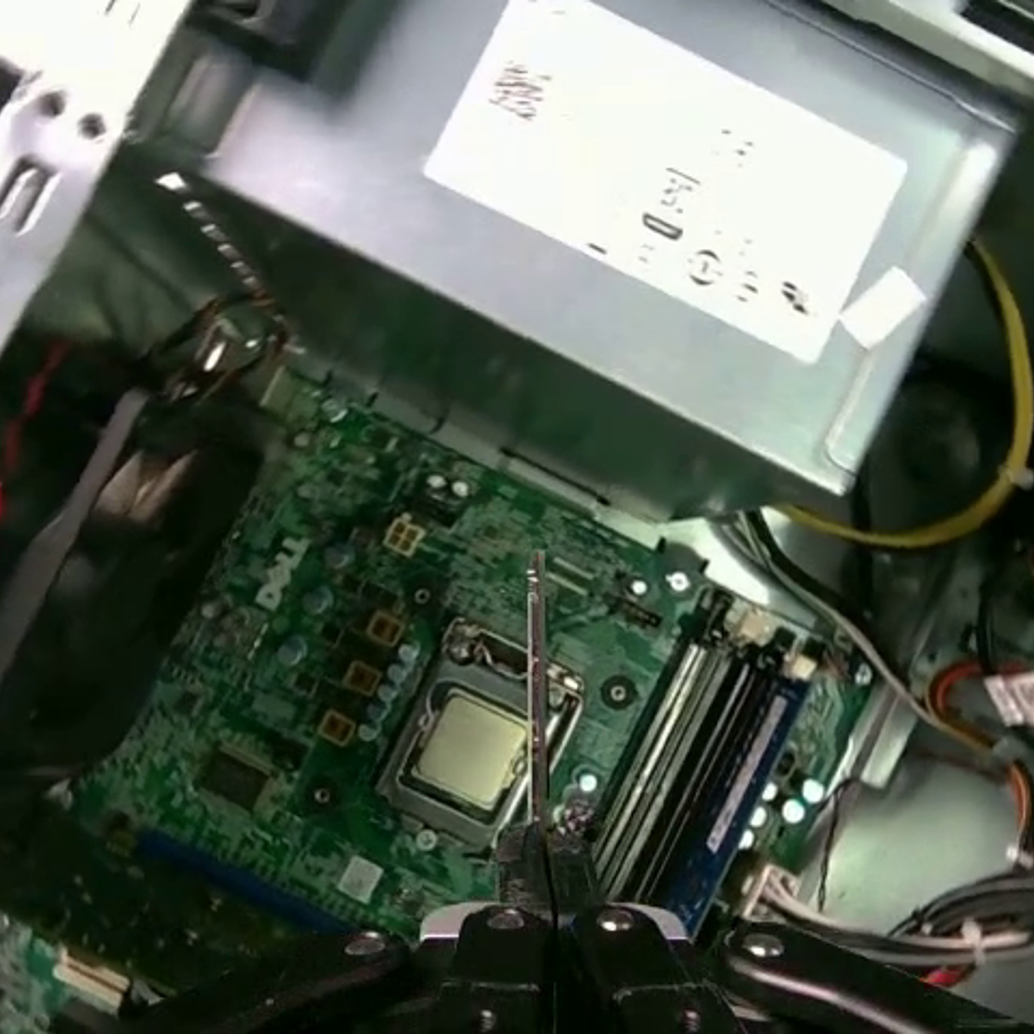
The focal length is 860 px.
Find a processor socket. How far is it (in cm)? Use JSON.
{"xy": [468, 750], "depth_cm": 28.4}
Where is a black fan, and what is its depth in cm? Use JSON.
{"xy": [130, 584], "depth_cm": 19.0}
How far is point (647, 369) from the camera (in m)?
0.154
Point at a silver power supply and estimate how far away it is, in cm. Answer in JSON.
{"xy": [623, 194], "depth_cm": 15.4}
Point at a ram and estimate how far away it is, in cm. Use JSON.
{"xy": [739, 780], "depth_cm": 27.4}
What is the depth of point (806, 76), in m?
0.156
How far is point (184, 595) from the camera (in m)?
0.236
